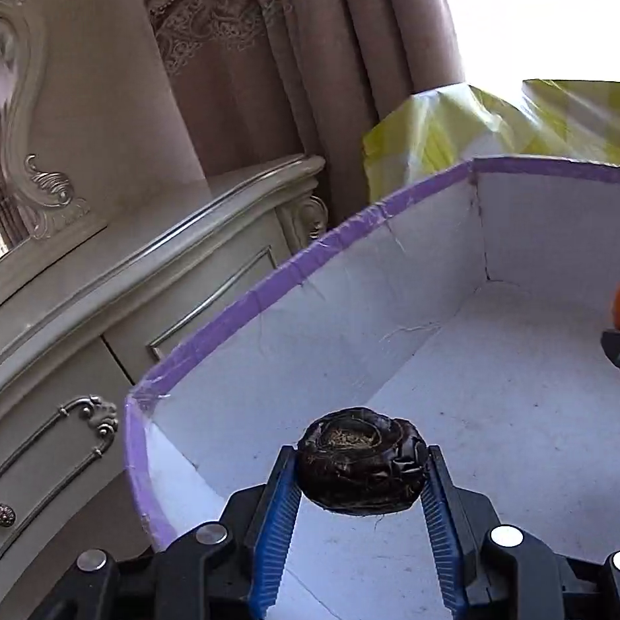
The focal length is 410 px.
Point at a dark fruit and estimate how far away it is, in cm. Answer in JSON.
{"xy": [362, 461], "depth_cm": 10.6}
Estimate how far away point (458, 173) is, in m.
0.28
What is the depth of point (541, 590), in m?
0.06
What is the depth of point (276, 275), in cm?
20.9
